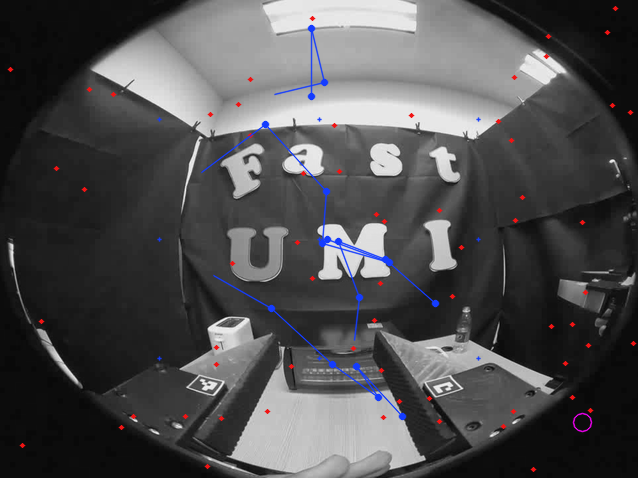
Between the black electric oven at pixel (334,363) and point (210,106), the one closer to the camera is the black electric oven at pixel (334,363).
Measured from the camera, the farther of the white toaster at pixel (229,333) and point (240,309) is point (240,309).
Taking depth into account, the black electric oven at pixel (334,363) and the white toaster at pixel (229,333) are 14 inches apart.
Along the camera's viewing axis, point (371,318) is 33 inches out.
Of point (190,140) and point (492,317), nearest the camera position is point (492,317).
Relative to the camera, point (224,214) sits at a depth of 39 inches.
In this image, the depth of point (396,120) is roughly 41 inches.
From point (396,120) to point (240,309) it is 58 inches.
